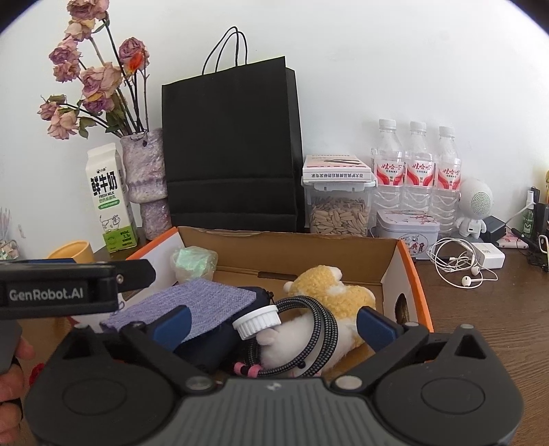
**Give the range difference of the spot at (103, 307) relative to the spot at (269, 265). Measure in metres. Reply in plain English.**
-0.263 metres.

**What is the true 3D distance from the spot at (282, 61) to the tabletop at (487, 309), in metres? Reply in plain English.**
0.461 metres

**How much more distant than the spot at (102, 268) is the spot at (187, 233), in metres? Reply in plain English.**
by 0.278 metres

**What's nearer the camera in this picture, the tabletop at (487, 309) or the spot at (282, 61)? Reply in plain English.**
It's the tabletop at (487, 309).

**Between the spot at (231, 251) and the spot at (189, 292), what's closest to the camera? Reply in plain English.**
That's the spot at (189, 292).

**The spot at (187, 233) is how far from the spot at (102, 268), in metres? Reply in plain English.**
Close to 0.285 metres.

